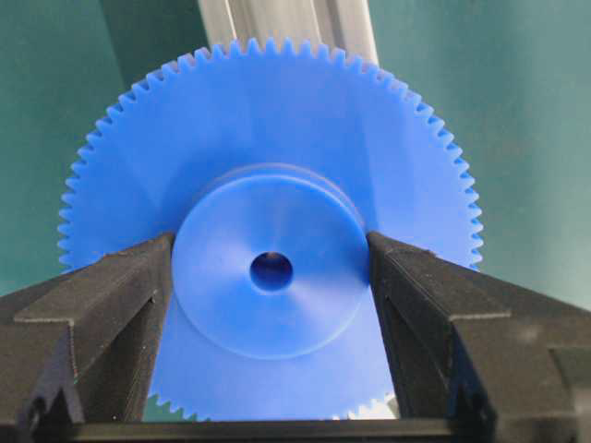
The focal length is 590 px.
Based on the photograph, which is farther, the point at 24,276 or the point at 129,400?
the point at 24,276

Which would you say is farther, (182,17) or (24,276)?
(24,276)

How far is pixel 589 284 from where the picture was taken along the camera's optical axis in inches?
10.03

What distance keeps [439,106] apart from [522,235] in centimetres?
6.7

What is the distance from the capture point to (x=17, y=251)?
10.72 inches

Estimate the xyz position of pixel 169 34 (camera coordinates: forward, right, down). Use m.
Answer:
(0.238, -0.047, -0.074)

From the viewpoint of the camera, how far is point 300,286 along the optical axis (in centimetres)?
15.8

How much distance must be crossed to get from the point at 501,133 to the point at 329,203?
0.399ft

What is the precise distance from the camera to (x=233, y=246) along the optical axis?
155 millimetres

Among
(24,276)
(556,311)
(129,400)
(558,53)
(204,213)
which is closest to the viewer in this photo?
(556,311)

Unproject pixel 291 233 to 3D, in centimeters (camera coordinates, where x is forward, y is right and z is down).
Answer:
(15.3, 0.2, 0.4)

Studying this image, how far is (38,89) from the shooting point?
0.820ft

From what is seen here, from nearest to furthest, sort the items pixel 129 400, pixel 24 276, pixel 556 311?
pixel 556 311 → pixel 129 400 → pixel 24 276

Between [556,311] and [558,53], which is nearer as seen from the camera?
[556,311]

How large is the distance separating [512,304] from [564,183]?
0.531ft

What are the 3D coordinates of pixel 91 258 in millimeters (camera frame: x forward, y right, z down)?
(173, -57, 12)

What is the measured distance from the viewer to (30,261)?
27.3 centimetres

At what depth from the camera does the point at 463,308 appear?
0.102 metres

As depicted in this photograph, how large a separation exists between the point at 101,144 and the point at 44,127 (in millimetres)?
108

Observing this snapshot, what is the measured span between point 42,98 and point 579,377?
23.4 centimetres

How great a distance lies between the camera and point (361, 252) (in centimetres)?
15.4

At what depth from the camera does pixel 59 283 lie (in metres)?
0.117
